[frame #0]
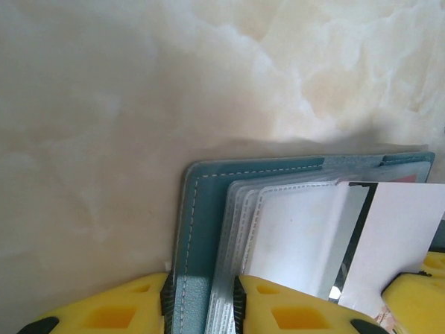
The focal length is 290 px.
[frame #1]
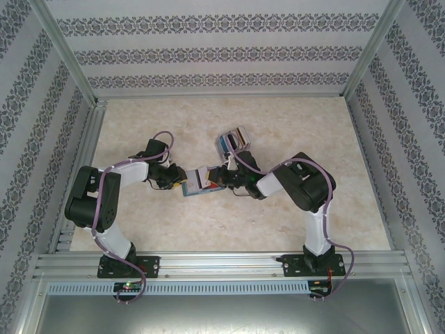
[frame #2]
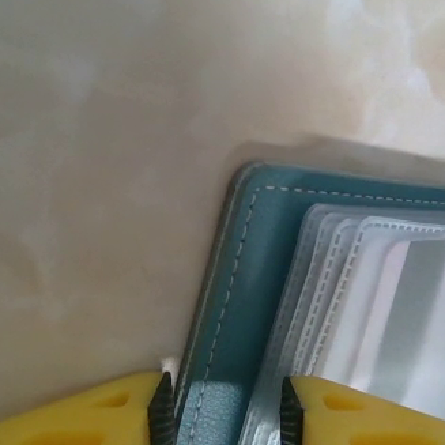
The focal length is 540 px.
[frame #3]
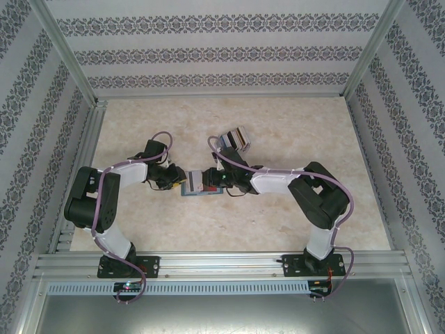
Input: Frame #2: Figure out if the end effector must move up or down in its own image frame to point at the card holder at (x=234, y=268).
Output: up
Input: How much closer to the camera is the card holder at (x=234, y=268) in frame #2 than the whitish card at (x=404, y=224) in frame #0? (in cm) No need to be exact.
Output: 3
